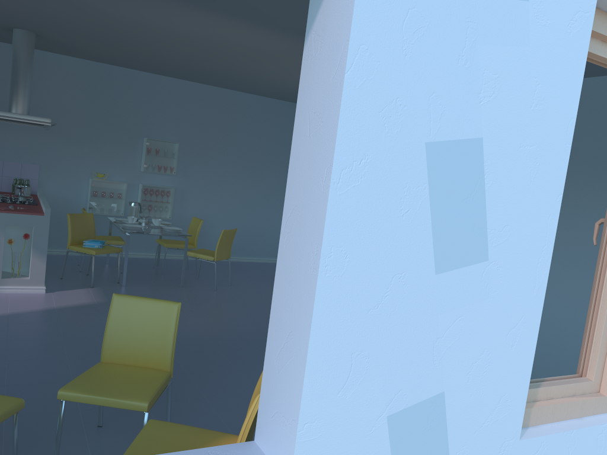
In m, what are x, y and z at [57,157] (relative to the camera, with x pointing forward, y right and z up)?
(6.62, -3.10, 0.88)

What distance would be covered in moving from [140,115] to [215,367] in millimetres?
4450

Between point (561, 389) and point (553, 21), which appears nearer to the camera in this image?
point (553, 21)

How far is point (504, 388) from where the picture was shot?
4.81 ft

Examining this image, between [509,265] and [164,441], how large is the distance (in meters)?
1.35

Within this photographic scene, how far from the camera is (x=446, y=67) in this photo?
1.20 meters

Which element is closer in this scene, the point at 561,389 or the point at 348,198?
the point at 348,198

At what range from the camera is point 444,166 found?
4.08ft

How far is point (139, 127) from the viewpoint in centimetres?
703

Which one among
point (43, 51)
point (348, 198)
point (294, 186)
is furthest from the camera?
point (43, 51)

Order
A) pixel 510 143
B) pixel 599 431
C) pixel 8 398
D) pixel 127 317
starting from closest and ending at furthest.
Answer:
pixel 510 143 → pixel 599 431 → pixel 8 398 → pixel 127 317

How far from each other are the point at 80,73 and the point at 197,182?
80.6 inches

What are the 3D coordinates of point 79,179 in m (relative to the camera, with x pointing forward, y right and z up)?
(6.78, -2.88, 0.62)

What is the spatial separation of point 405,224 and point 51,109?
21.1 feet

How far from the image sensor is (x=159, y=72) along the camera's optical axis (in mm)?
6857

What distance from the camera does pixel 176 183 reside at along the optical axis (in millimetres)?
7381

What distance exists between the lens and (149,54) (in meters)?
5.73

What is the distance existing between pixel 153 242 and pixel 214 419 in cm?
478

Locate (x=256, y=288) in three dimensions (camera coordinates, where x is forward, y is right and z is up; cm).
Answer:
(629, -56, -73)

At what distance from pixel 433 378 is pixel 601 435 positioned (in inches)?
33.0

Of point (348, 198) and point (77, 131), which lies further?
point (77, 131)

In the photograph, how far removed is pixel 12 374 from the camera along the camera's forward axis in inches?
124

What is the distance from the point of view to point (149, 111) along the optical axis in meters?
7.06
